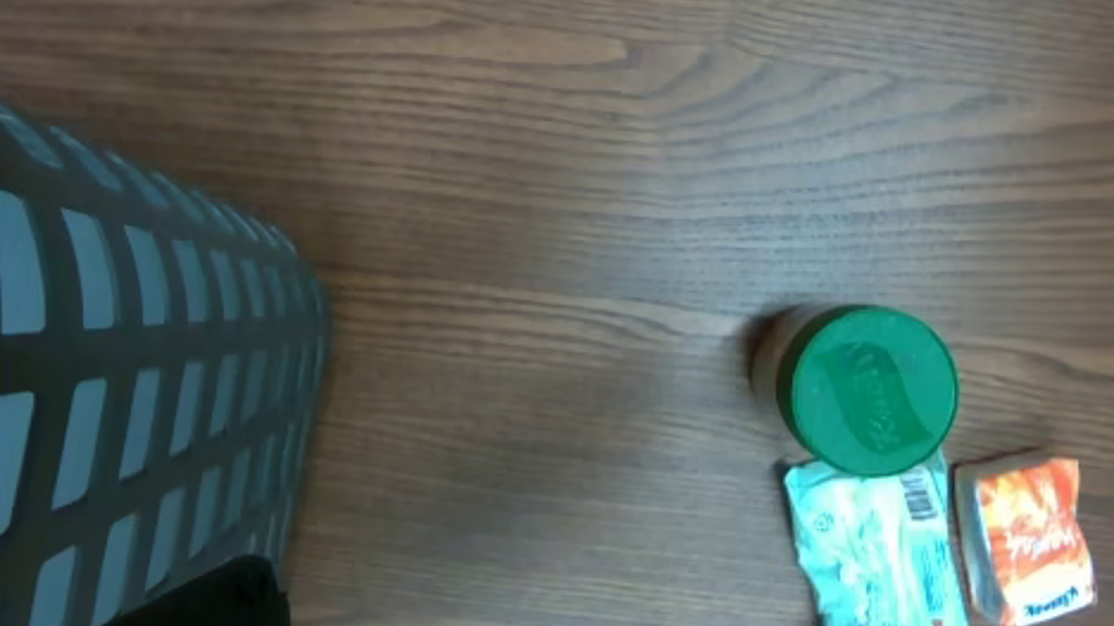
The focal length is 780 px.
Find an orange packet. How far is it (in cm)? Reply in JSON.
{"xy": [1027, 555], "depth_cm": 35.7}
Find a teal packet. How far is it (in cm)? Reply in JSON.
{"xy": [867, 520], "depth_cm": 35.7}
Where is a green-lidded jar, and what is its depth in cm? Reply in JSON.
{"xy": [858, 384], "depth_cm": 29.4}
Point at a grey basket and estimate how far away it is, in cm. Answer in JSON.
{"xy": [113, 334], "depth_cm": 15.7}
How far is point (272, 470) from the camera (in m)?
0.294
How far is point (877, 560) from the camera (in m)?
0.356
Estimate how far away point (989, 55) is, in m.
0.377
